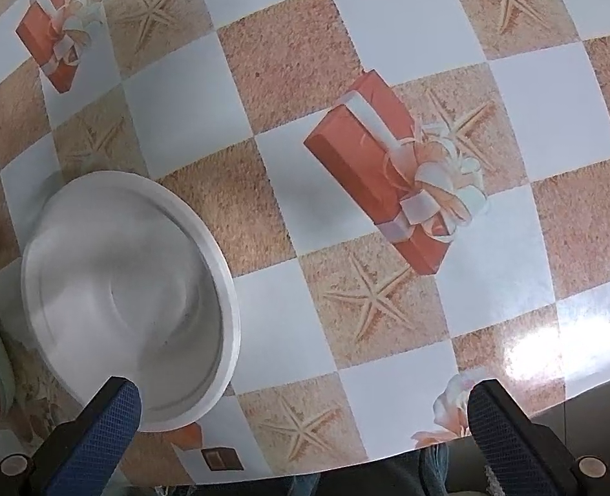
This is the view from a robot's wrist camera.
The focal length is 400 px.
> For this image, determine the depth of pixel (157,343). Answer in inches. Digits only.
8.5
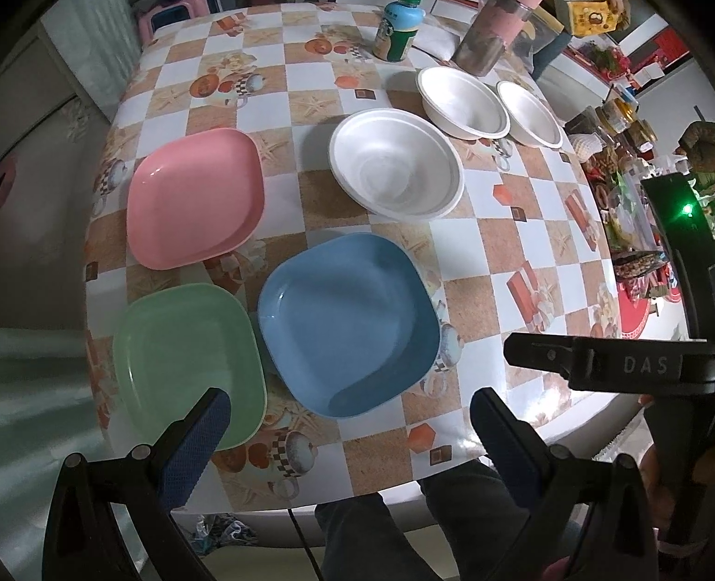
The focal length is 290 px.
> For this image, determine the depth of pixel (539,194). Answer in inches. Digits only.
12.8
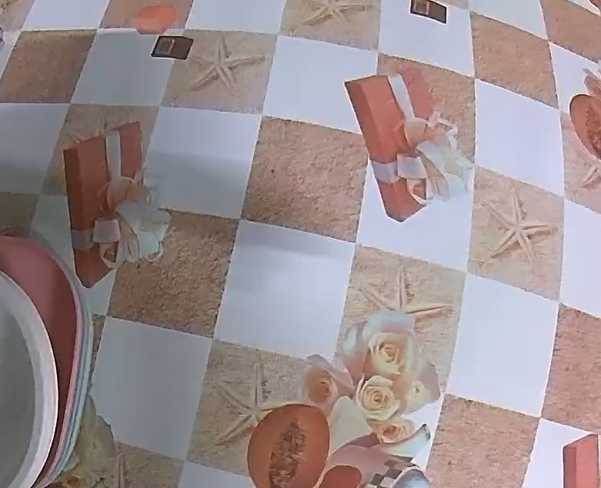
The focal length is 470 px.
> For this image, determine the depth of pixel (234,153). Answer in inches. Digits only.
10.3
